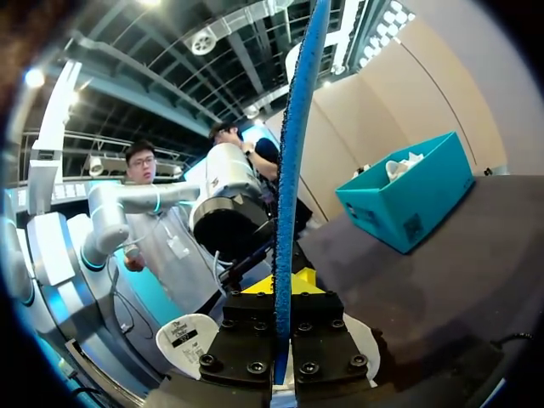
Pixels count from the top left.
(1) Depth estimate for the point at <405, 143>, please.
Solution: Estimated at 175.4 cm.
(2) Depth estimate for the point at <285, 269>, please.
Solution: Estimated at 6.6 cm.
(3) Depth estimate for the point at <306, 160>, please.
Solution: Estimated at 193.7 cm.
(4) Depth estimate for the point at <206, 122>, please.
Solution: Estimated at 504.9 cm.
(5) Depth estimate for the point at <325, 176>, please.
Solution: Estimated at 193.9 cm.
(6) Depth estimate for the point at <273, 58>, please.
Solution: Estimated at 377.4 cm.
